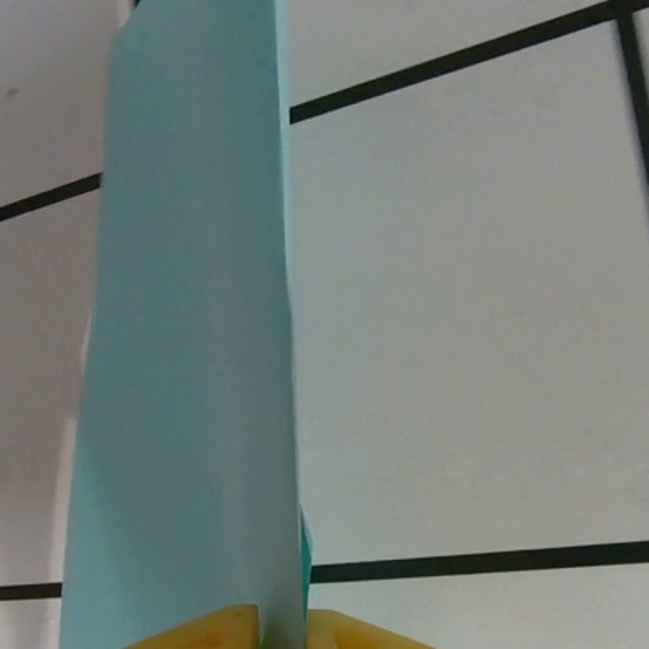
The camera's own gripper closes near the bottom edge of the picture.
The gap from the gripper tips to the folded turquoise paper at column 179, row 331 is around 3 inches.
